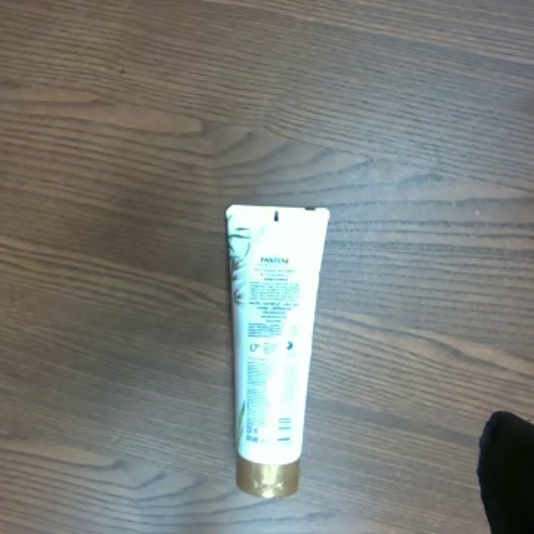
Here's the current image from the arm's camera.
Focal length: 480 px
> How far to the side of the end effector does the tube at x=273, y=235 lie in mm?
41 millimetres to the right
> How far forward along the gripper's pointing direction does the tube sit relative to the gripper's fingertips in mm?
268 millimetres
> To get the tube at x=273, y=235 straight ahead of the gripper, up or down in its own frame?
down
